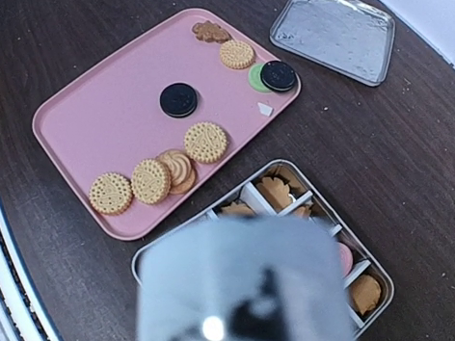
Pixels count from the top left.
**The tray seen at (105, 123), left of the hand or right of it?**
Left

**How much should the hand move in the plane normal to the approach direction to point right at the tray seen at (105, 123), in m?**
Left 0.148 metres, down 0.059 metres

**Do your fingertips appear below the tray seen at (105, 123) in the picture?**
Yes

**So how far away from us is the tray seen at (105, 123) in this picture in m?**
Approximately 0.383 metres

